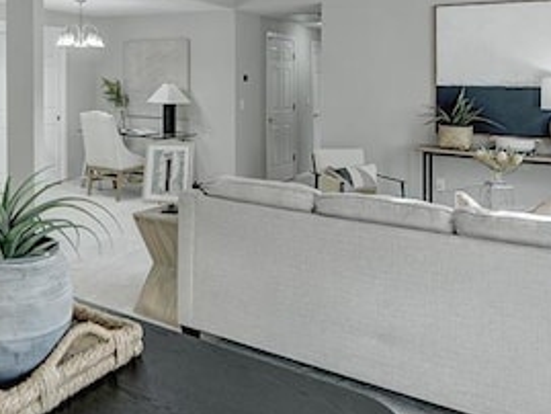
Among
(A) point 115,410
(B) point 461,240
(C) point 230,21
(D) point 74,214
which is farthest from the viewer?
(C) point 230,21

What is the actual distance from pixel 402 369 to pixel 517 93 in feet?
13.6

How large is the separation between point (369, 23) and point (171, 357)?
5.79 meters

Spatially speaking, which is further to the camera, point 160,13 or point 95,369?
point 160,13

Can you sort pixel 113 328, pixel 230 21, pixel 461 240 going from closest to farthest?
1. pixel 113 328
2. pixel 461 240
3. pixel 230 21

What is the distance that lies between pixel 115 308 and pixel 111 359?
2.47 m

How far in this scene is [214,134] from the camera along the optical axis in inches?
300

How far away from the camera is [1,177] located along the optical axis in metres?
6.68

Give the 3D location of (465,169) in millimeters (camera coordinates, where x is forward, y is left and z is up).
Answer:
(6507, -1688, 383)

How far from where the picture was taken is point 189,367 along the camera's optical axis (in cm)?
135

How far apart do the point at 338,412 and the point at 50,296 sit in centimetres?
55

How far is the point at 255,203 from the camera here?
116 inches

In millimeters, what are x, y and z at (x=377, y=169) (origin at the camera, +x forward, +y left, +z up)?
(6780, -959, 399)

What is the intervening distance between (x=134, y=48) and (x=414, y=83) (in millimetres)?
3456

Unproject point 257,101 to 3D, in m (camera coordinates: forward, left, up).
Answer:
(7.93, 0.25, 1.29)

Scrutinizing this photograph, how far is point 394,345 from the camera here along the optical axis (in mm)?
2714

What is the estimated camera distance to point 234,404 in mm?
1229

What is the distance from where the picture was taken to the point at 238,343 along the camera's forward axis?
3134 millimetres

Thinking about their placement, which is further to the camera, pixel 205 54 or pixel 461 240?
pixel 205 54

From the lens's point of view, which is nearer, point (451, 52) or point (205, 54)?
point (451, 52)

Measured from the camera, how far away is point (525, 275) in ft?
8.14

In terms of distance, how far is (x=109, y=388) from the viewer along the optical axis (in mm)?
1233

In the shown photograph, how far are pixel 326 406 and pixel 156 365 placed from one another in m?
0.34
